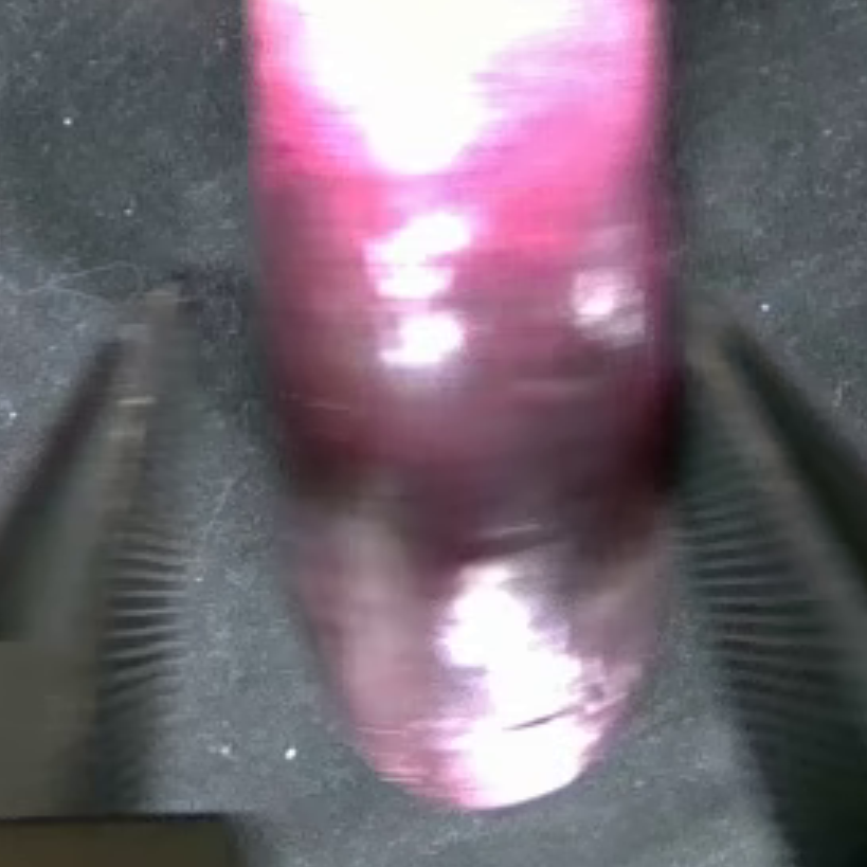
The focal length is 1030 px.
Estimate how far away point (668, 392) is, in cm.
9.8
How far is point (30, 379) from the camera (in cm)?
12.4
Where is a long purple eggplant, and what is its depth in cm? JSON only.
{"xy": [458, 20], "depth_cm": 7.9}
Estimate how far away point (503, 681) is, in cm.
10.1
